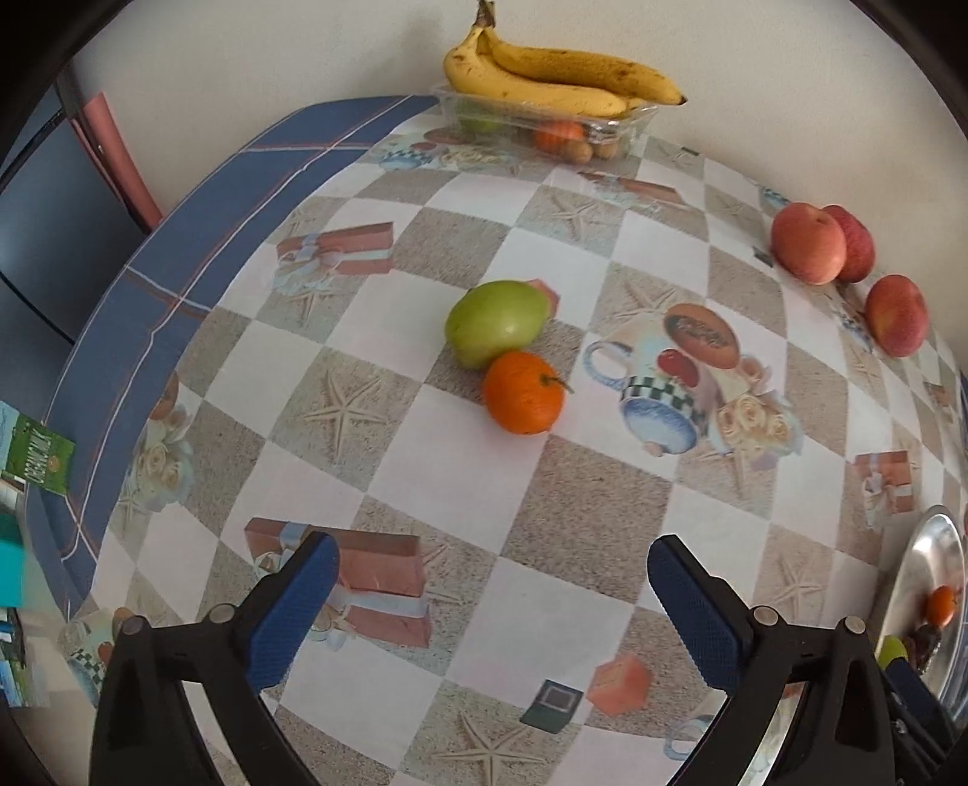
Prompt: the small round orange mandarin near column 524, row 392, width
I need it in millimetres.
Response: 36 mm

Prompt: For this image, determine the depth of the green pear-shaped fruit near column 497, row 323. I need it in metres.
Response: 0.152 m

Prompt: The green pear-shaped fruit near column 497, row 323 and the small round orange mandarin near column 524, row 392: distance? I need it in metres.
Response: 0.033 m

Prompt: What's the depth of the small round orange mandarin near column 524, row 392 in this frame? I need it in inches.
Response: 5.7 in

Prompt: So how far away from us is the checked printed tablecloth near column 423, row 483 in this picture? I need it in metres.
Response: 0.161 m

